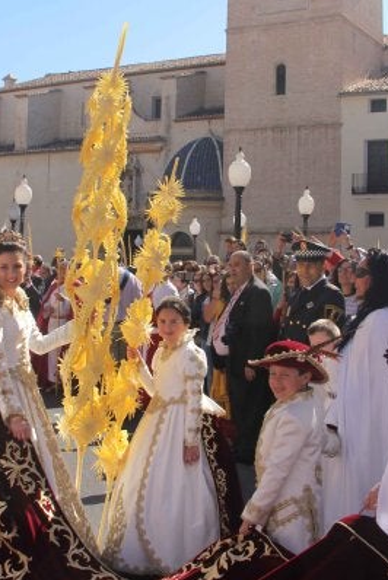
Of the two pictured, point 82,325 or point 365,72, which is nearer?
point 82,325

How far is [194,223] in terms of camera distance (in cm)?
2312

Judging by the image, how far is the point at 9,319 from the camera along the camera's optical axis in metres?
5.30

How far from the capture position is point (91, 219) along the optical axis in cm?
564

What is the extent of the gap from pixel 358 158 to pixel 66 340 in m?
31.1

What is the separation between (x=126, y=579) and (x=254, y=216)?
32601 mm

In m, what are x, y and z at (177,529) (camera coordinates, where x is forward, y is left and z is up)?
(5.70, 0.10, -1.44)

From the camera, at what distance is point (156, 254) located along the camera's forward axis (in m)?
5.94

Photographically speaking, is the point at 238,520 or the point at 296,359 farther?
the point at 238,520

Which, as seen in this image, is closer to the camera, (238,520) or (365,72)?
(238,520)

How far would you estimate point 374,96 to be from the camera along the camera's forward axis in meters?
35.5

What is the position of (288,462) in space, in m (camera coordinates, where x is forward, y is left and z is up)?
(4.66, -0.46, -0.85)

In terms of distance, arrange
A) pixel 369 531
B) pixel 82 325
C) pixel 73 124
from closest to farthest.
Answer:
1. pixel 369 531
2. pixel 82 325
3. pixel 73 124

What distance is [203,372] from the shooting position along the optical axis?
19.2ft

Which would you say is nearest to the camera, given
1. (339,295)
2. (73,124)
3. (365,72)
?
(339,295)

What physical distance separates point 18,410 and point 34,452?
26 cm

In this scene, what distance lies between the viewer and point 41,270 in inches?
621

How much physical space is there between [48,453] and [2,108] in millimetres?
46474

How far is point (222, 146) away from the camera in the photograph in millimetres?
39932

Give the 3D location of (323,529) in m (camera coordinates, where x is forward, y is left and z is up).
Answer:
(5.00, -0.68, -1.26)

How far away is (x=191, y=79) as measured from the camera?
42780 mm

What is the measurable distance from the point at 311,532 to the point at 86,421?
62.2 inches

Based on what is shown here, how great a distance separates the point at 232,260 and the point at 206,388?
2793mm
